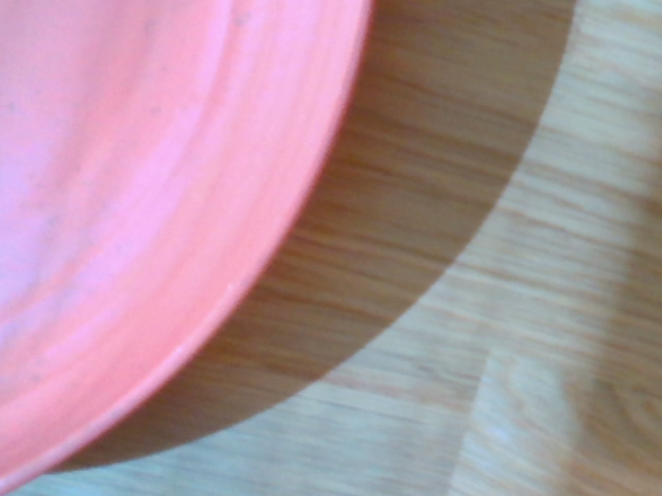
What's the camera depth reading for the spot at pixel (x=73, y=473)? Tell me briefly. It's about 21 cm away.
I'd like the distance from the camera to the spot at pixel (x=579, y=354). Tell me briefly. 21 cm.
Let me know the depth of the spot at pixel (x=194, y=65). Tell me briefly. Somewhere near 21 cm.
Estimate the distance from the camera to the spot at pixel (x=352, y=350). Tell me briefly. 21 cm or so.
